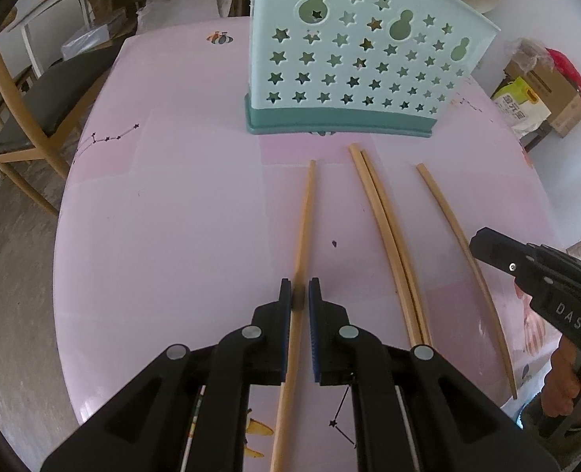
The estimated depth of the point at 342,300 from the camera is 13.5 cm.
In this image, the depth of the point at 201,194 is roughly 14.9 cm.
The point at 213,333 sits 11.9 cm from the camera.
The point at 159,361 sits 6.3 cm from the camera.
